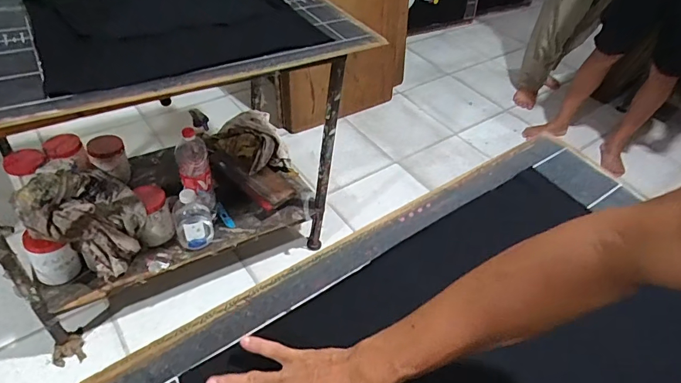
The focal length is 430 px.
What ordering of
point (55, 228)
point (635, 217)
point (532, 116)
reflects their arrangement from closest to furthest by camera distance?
point (635, 217), point (55, 228), point (532, 116)

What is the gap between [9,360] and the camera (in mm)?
1118

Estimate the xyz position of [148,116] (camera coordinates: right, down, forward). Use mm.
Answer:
(-876, -341, 1894)

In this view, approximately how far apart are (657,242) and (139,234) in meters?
1.15

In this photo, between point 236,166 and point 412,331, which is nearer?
point 412,331

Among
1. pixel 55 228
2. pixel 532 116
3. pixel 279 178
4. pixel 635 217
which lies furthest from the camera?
pixel 532 116

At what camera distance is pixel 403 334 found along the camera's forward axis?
398 mm

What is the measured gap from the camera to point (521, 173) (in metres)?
0.69

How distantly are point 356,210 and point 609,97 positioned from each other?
1666 millimetres

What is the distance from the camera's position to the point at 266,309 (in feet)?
1.65

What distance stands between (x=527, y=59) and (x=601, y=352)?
78.13 inches

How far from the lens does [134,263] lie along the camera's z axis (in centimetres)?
115.6

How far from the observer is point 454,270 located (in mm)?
600

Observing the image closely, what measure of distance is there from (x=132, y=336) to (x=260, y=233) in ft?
1.51

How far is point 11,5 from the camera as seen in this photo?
3.071 feet

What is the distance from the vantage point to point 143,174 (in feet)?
4.69

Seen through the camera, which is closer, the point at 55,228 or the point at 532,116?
the point at 55,228

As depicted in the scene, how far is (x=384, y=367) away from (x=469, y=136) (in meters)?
1.83

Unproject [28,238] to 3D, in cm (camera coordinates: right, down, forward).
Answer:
(-75.2, 11.2, 100.1)

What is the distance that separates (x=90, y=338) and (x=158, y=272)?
0.29 m

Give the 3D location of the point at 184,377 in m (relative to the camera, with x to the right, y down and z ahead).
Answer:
(-0.162, 0.192, 0.442)

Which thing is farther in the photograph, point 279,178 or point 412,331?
point 279,178

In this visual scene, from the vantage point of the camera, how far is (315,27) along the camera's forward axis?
1023 mm
